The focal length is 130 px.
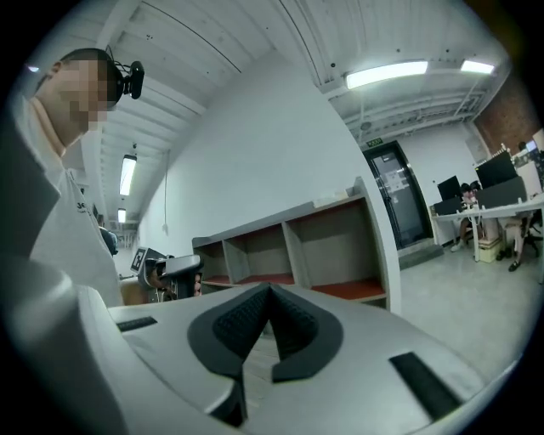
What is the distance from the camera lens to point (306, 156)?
1.761ft

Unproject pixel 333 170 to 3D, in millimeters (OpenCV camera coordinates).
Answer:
(254, -186, 477)

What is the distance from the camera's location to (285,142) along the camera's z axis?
0.594 m

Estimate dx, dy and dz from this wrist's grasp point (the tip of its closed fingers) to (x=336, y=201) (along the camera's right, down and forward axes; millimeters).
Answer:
(188, -92, 228)

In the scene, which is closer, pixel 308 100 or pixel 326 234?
pixel 326 234

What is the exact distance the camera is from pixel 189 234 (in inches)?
39.37

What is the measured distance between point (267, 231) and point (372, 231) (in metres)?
0.404

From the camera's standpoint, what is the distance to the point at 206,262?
73.7cm

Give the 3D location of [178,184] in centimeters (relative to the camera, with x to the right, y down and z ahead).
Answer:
(-103.0, -34.2, 121.3)

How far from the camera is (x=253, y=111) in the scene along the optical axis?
71.8 cm

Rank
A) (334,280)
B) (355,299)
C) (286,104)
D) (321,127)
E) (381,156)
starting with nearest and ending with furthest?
(355,299)
(334,280)
(321,127)
(286,104)
(381,156)

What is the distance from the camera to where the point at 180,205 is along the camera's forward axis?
1133mm

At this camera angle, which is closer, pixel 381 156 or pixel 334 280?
pixel 334 280

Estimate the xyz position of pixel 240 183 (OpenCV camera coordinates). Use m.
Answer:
(-0.183, -0.191, 0.724)

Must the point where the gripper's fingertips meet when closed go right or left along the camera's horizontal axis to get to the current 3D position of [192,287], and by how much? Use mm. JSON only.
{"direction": "left", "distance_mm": 157}

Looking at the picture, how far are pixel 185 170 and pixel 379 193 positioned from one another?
1536 millimetres

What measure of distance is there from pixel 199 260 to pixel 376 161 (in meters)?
3.651

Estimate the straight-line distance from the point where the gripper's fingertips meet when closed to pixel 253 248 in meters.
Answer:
0.544

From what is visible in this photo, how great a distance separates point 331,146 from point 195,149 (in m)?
1.210

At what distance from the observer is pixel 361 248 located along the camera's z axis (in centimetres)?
39.1

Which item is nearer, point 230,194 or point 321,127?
point 321,127

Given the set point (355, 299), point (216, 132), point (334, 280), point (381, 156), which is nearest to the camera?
point (355, 299)

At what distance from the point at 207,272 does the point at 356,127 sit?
9.388 ft

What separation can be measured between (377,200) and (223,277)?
2.714 feet

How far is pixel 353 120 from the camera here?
1.591 metres

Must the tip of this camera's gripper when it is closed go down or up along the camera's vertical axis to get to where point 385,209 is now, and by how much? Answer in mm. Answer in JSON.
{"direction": "up", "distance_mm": 76}

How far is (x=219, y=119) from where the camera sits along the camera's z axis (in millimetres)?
912
